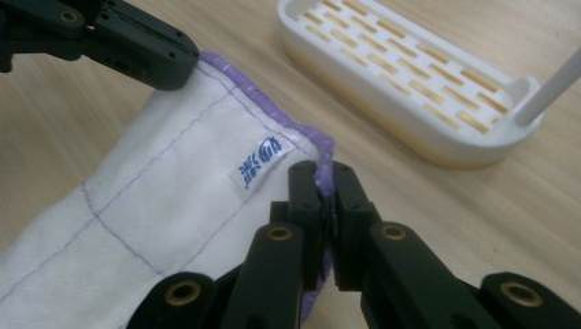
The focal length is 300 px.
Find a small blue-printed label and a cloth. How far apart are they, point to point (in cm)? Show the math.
Small blue-printed label: at (251, 172), depth ≈ 10.7 cm
Cloth: at (162, 217), depth ≈ 12.4 cm
Offset across the image ≈ 4.4 cm
Depth offset = 12.4 - 10.7 = 1.7 cm
Distance = √(offset across the image² + depth offset²) = √(4.4² + 1.7²) = 4.7 cm
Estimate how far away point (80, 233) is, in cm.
14.2
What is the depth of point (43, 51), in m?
0.109
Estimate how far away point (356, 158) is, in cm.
16.7
